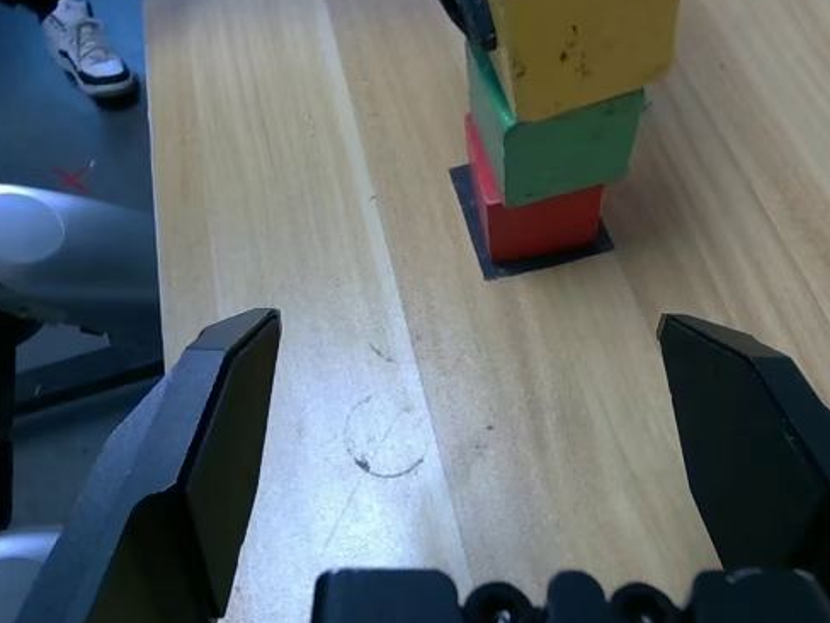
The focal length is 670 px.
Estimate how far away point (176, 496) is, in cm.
8.0
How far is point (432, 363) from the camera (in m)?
0.233
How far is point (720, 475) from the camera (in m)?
0.104
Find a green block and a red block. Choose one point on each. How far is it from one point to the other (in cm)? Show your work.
Green block: pixel (577, 150), depth: about 19.3 cm
Red block: pixel (553, 225), depth: about 22.9 cm
Offset across the image: about 1.7 cm
Depth offset = 22.9 - 19.3 = 3.6 cm
Total distance = sqrt(offset across the image^2 + depth offset^2) = sqrt(1.7^2 + 3.6^2) = 4.0 cm
